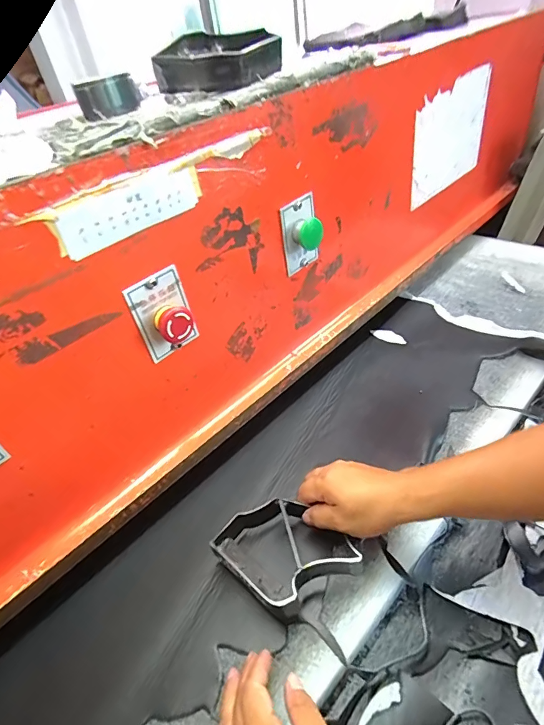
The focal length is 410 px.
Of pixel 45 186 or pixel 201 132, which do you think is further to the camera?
pixel 201 132

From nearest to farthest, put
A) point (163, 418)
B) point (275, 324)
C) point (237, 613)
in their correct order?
point (237, 613) < point (163, 418) < point (275, 324)

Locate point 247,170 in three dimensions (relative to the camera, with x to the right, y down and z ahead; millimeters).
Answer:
(-26, -200, 423)

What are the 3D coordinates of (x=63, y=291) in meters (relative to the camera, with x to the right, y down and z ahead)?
(-0.174, -0.060, 0.340)

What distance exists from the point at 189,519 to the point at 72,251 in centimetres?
34.3

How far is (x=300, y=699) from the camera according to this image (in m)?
0.332

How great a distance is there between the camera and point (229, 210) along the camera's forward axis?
1.402 feet

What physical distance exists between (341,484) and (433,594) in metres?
0.165

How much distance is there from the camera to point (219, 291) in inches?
18.18

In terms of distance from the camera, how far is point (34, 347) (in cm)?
34.0

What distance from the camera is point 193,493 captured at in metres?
0.525

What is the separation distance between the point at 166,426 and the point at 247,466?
12.6 cm

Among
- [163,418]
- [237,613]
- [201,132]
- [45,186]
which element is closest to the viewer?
[45,186]

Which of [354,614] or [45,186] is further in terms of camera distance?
[354,614]

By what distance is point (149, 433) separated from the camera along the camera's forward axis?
1.547ft

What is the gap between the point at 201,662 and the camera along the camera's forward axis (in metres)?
0.389

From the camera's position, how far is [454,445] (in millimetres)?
528

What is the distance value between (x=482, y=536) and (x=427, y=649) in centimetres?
14.2

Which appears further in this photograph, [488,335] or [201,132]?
[488,335]

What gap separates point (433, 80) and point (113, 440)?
2.074 ft

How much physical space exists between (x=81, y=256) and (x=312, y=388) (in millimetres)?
392

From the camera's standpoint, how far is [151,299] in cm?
40.1

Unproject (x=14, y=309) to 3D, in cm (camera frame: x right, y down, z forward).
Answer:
(-20.3, -4.2, 32.0)
